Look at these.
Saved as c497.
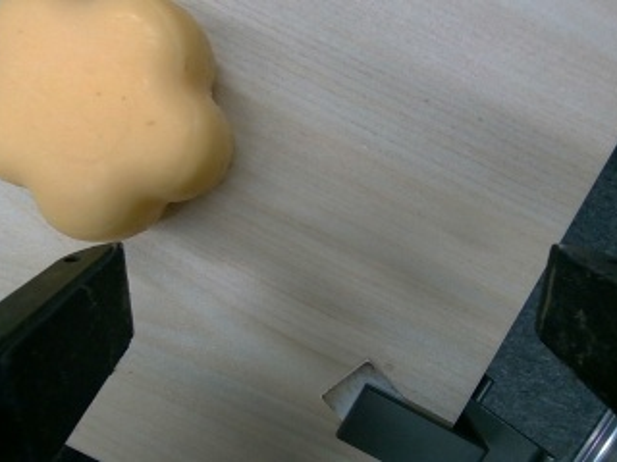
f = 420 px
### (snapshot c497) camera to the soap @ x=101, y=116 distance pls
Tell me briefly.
Its depth is about 4.0 in.

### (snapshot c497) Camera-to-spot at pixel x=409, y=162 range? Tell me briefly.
Its depth is about 5.2 in.

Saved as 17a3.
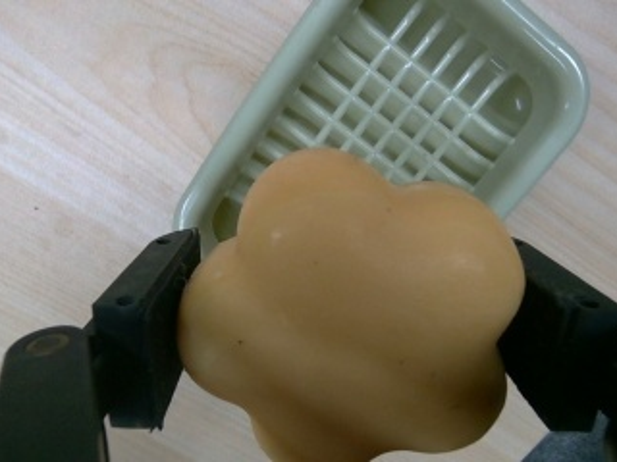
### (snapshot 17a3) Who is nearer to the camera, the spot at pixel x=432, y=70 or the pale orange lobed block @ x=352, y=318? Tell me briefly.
Going with the pale orange lobed block @ x=352, y=318.

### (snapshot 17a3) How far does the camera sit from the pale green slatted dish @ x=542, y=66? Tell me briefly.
Estimated at 5.6 in.

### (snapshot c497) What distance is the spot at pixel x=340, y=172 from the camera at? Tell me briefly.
Looks like 5.3 in.

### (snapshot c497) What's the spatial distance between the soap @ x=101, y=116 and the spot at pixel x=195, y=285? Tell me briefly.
I'd say 2.5 in.

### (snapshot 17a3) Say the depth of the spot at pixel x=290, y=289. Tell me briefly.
2.8 in from the camera.

